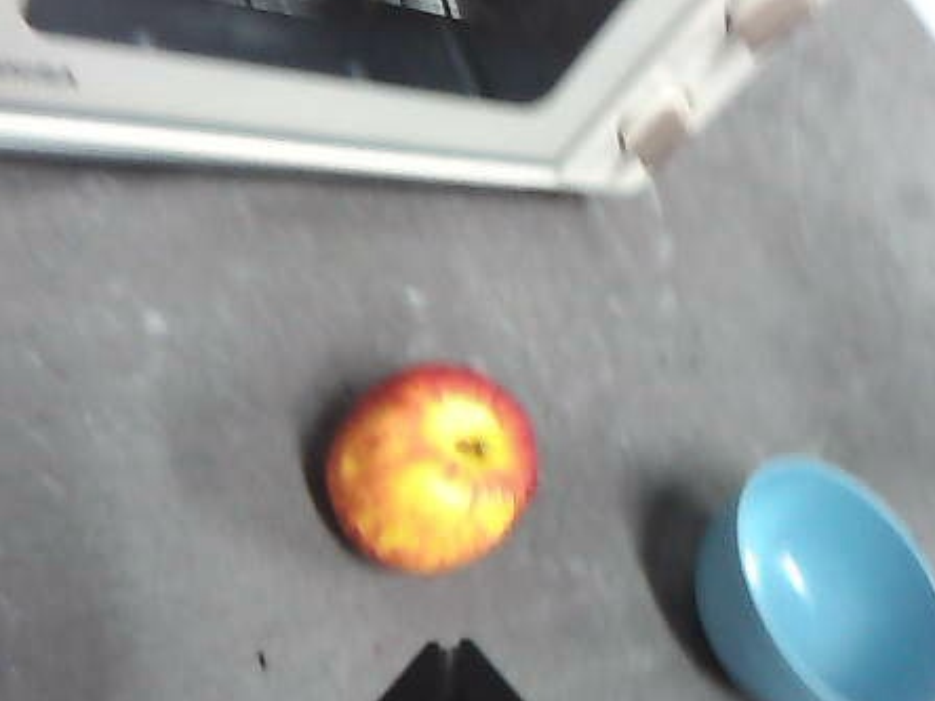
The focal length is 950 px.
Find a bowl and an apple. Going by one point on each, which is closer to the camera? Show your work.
Bowl: pixel (826, 594), depth ~ 45.9 cm
Apple: pixel (430, 468), depth ~ 31.6 cm
Depths: 31.6 < 45.9
Closer: apple
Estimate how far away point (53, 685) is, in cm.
28.7
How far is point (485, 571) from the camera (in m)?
0.387
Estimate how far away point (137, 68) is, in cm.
33.9
